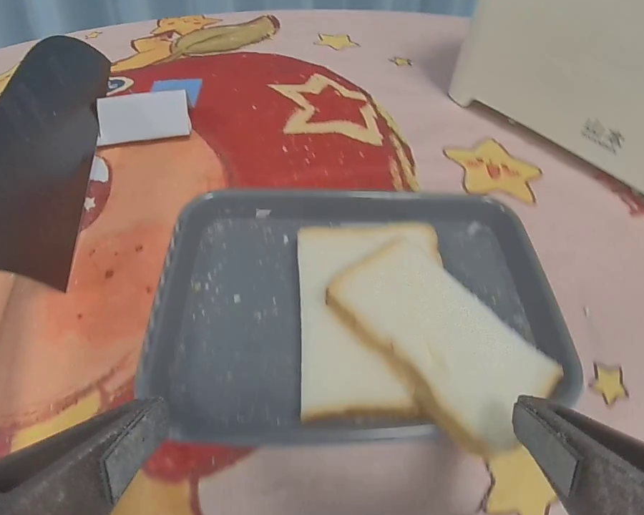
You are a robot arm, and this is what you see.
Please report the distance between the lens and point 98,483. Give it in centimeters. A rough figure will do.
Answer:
around 7 centimeters
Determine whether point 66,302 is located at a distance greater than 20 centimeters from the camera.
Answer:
no
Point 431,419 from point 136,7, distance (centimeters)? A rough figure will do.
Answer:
around 99 centimeters
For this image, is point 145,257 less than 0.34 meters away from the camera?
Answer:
yes
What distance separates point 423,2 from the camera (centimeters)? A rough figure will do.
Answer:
around 84 centimeters
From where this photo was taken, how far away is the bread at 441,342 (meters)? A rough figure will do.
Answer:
around 0.12 meters
